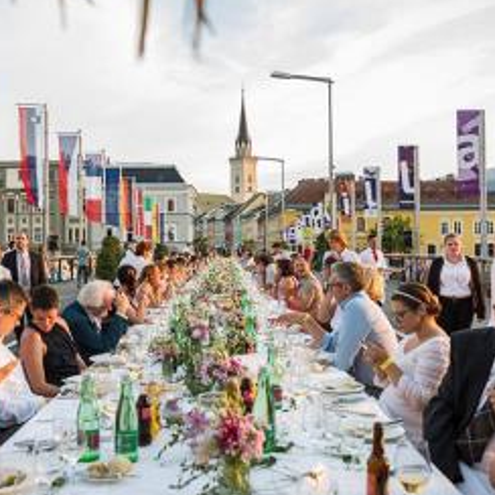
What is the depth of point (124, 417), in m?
3.416
